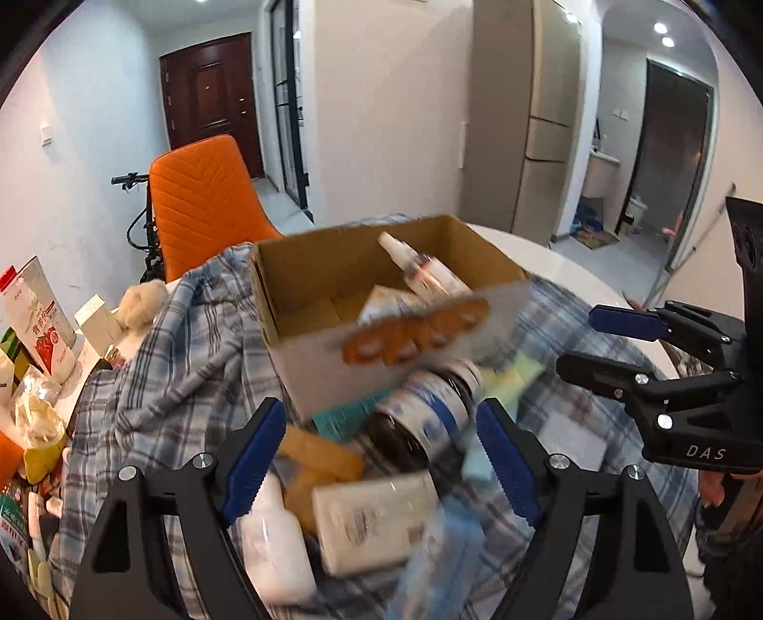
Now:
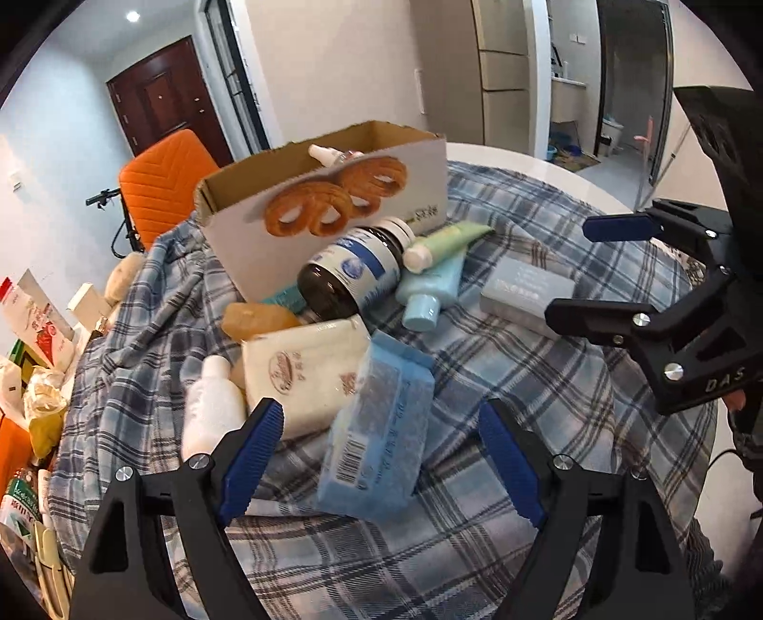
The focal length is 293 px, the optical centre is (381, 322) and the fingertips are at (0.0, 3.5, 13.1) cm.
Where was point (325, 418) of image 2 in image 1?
[391, 562]
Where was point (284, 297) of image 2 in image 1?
[341, 417]
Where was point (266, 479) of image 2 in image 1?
[324, 600]
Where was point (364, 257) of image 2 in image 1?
[442, 416]
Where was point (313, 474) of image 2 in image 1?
[373, 602]
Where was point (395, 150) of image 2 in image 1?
[487, 292]
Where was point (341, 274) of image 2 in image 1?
[421, 436]
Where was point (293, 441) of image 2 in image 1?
[355, 575]
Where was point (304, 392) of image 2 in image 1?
[375, 544]
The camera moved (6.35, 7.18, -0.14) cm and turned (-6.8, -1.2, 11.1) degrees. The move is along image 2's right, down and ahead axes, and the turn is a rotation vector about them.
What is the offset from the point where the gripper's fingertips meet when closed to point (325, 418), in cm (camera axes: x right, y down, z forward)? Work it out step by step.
Match in image 1: (391, 562)
Lens distortion: too large to triangulate
Depth by eye: about 14.9 cm
Right of the camera: about -3.0 cm
Down from the camera: about 5.2 cm
From the fingertips = (right, down, depth) - fingertips = (-3.0, 5.2, 14.9) - (0.0, 3.5, 13.1) = (-3.0, 1.7, 1.8) cm
Would the fingertips close on that exact spot? no
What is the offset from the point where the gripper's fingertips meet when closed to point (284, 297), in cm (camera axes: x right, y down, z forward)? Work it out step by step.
Match in image 1: (341, 417)
Lens distortion: small
Corrected for the turn = (341, 417) rotated by (6.8, 1.2, -11.1) degrees = (363, 385)
Disparity in y = 385 - 297 = 88 px
Pixels from centre = 385 - 322 = 63 px
Depth = (focal length * move down - pixels from centre * move ahead) / disparity = (293 * 7.18 - 63 * (-0.14)) / 88 = (2103.74 - (-8.82)) / 88 = 2112.56 / 88 = 24.0 cm
Right of the camera: about -8.3 cm
Down from the camera: about -2.1 cm
From the fingertips = (right, down, depth) - fingertips = (-8.3, -2.1, 24.0) - (0.0, 3.5, 13.1) = (-8.3, -5.6, 10.9) cm
Would the fingertips close on that exact spot? no
